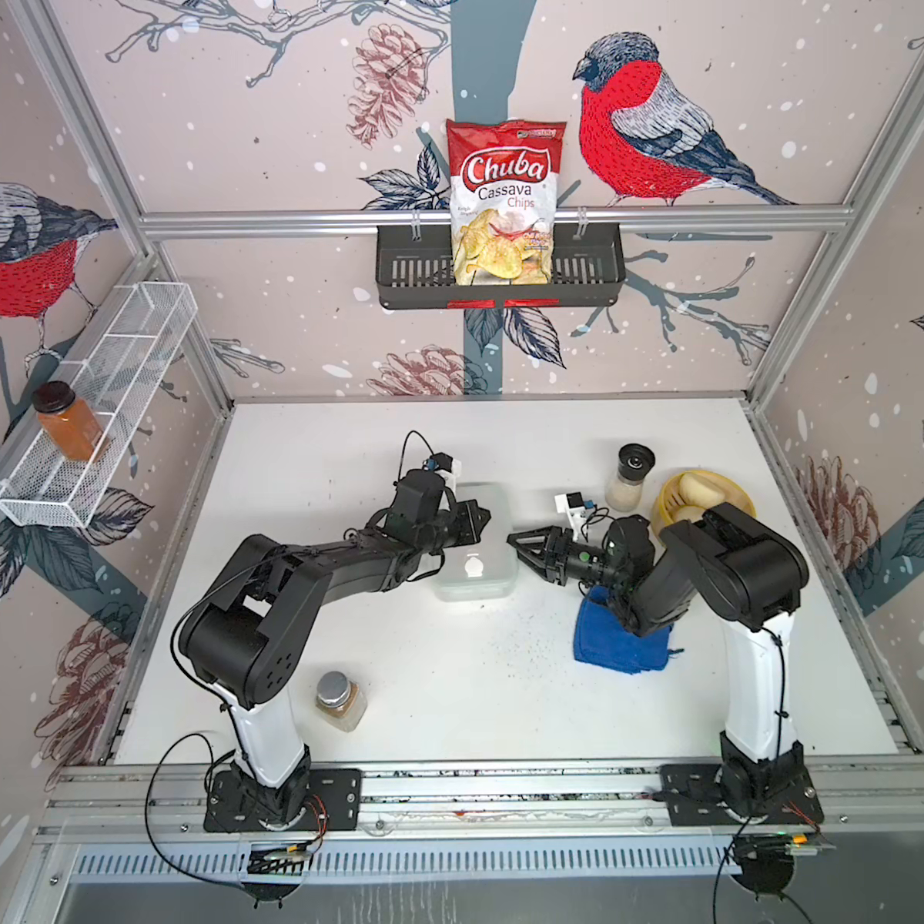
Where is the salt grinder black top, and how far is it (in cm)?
(636, 461), 97.7 cm
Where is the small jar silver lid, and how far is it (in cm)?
(334, 689), 74.0 cm
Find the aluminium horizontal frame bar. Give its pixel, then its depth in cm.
(152, 222), 94.2 cm
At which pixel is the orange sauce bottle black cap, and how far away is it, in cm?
(67, 423), 67.3 cm
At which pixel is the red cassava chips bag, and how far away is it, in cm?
(503, 175), 86.5 cm
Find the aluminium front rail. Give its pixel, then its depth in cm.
(166, 798), 76.1 cm
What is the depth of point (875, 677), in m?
0.90
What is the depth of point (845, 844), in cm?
72.4
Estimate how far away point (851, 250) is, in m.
0.97
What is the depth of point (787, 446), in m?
1.18
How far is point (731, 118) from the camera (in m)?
0.87
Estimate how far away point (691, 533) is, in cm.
62.3
